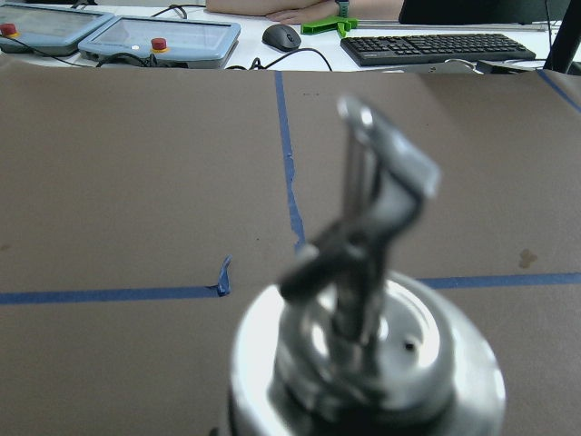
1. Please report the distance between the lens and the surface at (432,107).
Estimated at 543 millimetres.
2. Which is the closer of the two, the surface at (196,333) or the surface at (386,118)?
Going with the surface at (196,333).
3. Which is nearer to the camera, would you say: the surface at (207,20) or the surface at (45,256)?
The nearer one is the surface at (45,256).
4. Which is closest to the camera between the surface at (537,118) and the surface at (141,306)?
The surface at (141,306) sits closer.
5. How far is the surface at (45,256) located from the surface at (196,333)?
138 millimetres
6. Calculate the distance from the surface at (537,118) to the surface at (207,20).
Around 847 millimetres.
